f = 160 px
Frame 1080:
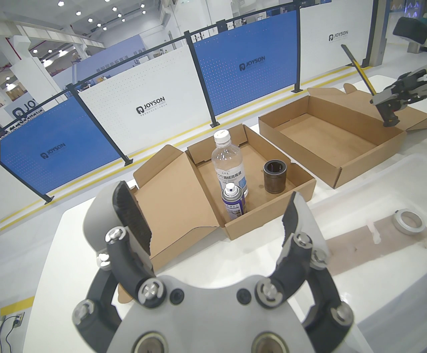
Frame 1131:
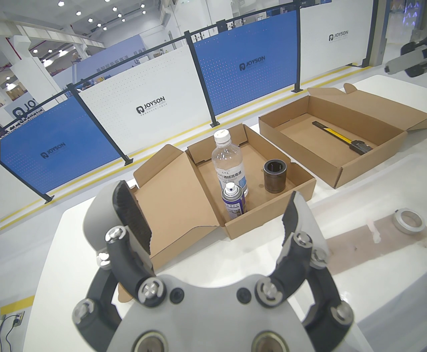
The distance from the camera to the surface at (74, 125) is 199.7 cm.
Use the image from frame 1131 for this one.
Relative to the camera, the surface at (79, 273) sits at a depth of 39.5 cm.
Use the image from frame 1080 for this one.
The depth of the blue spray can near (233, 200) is 30.4 cm.
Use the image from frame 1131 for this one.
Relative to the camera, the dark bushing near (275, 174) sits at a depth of 34.9 cm.
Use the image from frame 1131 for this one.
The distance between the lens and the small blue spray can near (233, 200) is 30.4 cm.
